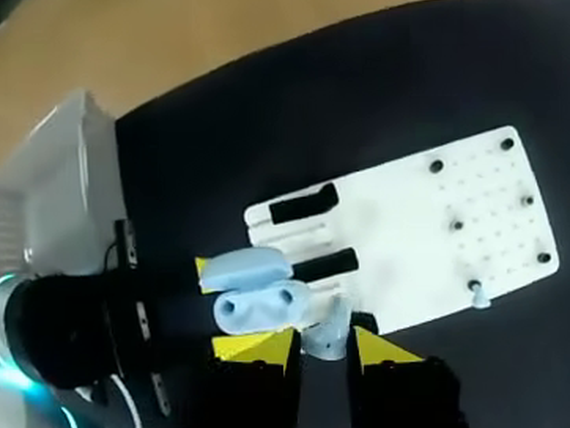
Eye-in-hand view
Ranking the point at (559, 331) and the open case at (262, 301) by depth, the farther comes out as the point at (559, 331).
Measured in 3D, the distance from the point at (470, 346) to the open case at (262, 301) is 237 millimeters.
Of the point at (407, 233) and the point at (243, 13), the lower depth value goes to the point at (407, 233).
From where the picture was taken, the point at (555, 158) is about 260 millimeters away.
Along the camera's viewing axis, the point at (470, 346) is 271 millimeters out.
